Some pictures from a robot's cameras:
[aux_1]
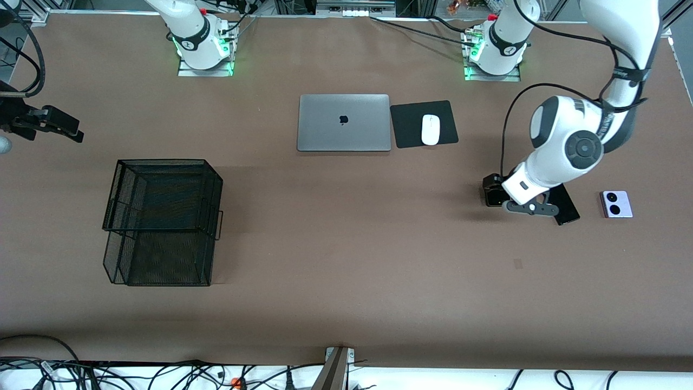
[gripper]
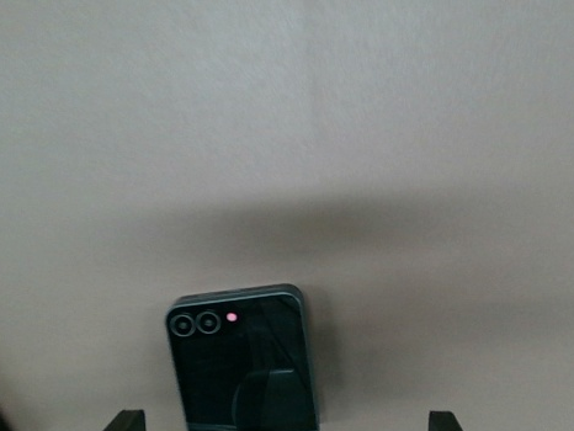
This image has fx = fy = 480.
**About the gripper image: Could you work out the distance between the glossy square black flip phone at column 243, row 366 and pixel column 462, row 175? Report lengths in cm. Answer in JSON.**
{"value_cm": 15.1}

